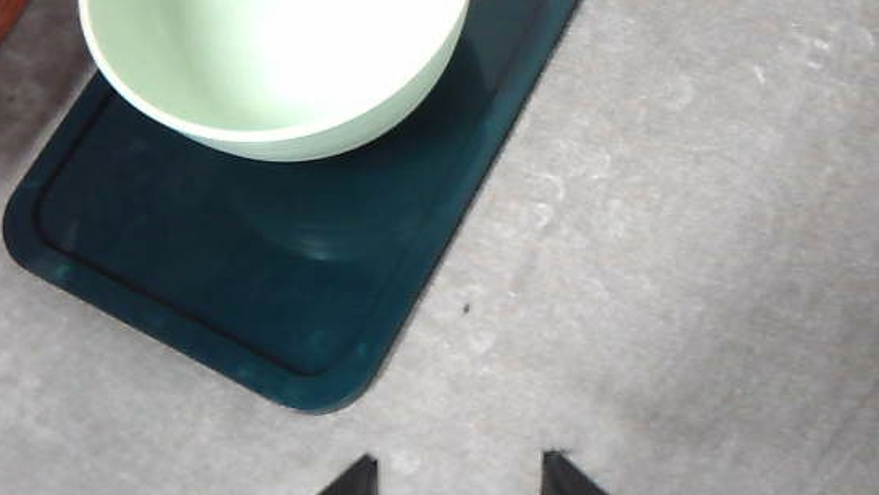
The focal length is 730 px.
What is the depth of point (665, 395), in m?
0.26
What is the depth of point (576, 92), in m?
0.29
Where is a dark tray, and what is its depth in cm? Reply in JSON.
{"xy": [279, 273], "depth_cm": 27.4}
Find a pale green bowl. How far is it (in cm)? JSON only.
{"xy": [284, 39], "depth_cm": 29.4}
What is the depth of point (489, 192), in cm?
27.9
